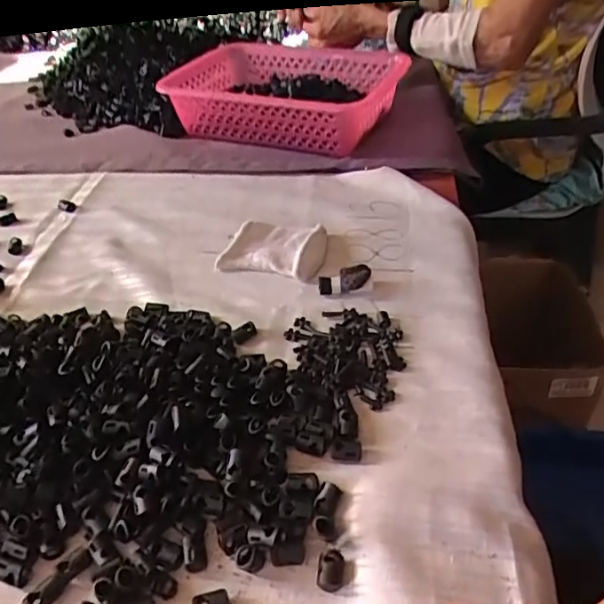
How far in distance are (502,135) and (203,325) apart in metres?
0.391

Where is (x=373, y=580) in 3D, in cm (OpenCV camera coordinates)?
(3.9, 15.1, 29.7)

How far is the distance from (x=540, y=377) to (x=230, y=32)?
0.719 m

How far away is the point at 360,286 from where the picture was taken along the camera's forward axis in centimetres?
46.2

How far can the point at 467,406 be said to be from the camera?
37.1 cm

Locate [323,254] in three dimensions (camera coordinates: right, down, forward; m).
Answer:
(0.020, -0.044, 0.506)

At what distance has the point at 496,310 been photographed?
0.810 meters

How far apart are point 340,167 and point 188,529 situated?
40.4 centimetres

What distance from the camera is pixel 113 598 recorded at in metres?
0.291

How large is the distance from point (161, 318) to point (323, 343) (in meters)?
0.137

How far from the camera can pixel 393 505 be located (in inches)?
12.70

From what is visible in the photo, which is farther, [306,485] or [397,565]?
[306,485]

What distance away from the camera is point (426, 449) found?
13.90 inches

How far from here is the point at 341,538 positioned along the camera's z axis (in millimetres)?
320

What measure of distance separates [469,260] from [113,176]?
42.8 centimetres

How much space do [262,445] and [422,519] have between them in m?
0.109

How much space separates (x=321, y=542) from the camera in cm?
32.0

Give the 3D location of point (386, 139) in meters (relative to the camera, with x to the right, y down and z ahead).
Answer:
(0.097, -0.186, 0.627)

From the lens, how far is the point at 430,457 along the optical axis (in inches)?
13.66

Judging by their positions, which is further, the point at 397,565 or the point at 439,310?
the point at 439,310

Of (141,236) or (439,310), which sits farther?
(141,236)

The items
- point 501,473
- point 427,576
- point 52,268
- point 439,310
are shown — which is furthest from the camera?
point 52,268

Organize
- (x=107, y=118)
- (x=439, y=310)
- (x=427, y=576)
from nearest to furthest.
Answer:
(x=427, y=576)
(x=439, y=310)
(x=107, y=118)
